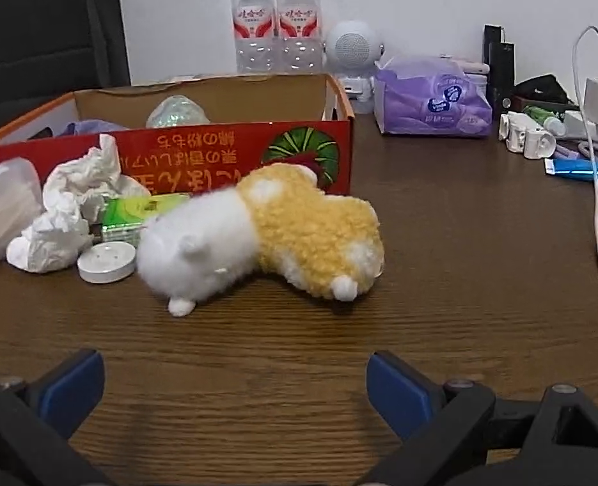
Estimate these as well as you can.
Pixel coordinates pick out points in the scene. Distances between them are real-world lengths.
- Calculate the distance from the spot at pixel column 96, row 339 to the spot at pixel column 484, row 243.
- 10.3 inches
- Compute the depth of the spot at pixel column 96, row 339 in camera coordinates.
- 9.3 inches
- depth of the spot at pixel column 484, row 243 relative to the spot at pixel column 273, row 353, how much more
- 3.8 inches
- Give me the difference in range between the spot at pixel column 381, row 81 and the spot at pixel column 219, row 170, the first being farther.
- 6.9 inches
